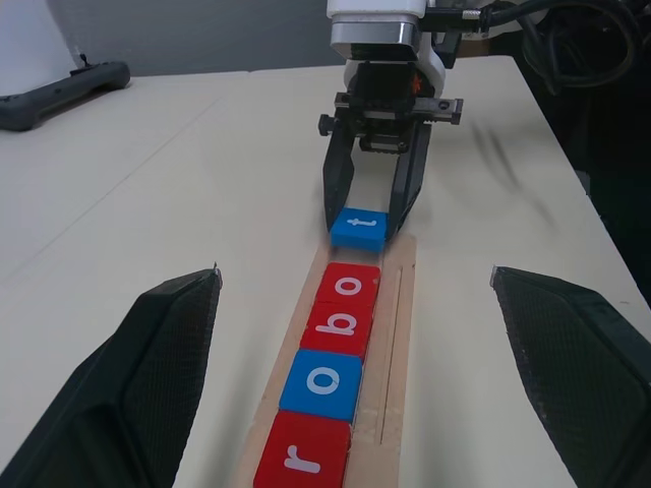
Query: Please tell me whether the wooden tray at pixel column 399, row 304 or pixel column 38, row 115 is farther from the camera.
Result: pixel column 38, row 115
Query: Which is at a greater distance from the camera, pixel column 398, row 74 or pixel column 141, row 394?
Result: pixel column 398, row 74
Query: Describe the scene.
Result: Red and blue letter tiles sit in a row on a narrow wooden holder on a pale tabletop. A robot gripper at the far end has its fingers around a blue tile, while two dark, textured gripper fingers frame the view in the foreground. A dark device lies on the table at the upper left.
Query: How far is pixel column 386, row 456 from me, looking through this camera?
Result: 16.2 centimetres
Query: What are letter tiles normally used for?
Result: They are used for spelling out words.
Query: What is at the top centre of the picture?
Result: A robot arm's gripper
